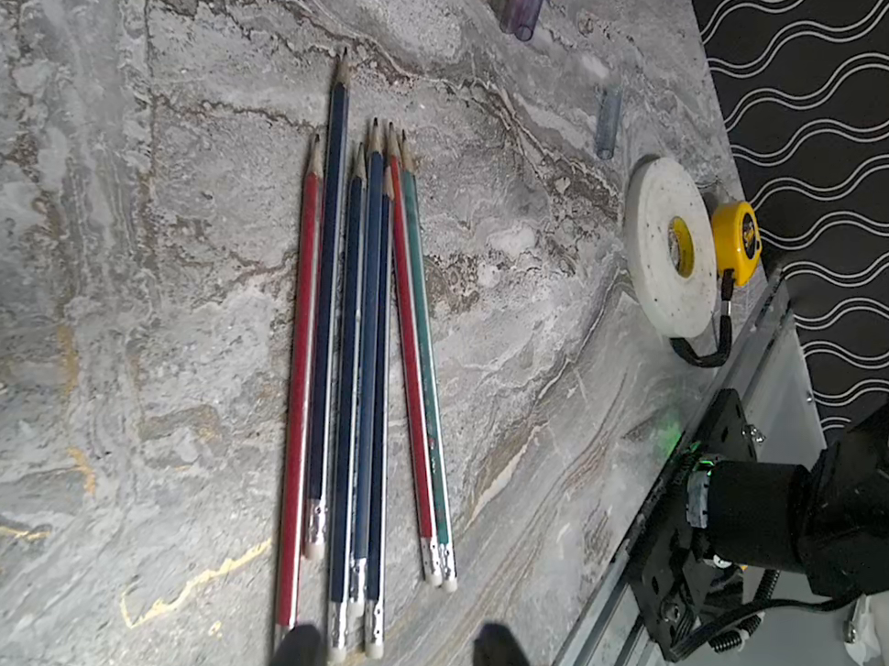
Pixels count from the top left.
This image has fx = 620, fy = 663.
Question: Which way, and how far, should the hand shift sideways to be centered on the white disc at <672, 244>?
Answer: My estimate is 19.5 centimetres right.

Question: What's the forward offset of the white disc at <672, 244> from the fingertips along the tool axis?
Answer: Approx. 35.8 centimetres.

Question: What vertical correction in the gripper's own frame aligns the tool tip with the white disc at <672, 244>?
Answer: Go 6.9 centimetres down.

